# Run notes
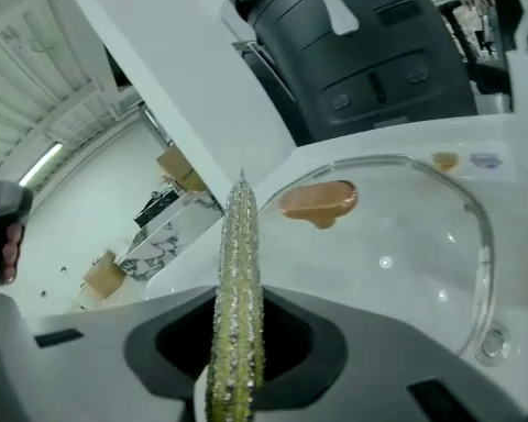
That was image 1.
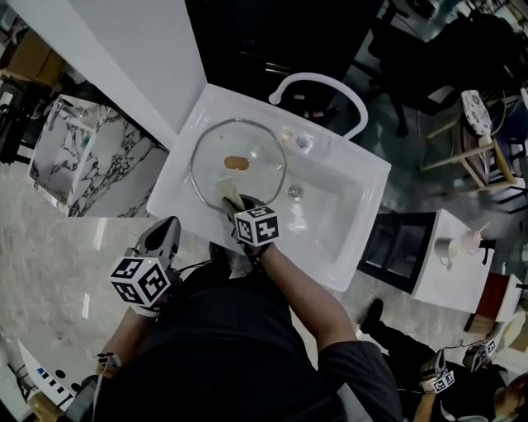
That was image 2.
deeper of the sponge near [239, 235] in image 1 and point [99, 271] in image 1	point [99, 271] in image 1
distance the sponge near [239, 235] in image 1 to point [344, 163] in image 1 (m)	0.25
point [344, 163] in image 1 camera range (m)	0.27
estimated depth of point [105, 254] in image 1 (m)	2.31
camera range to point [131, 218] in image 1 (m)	3.11
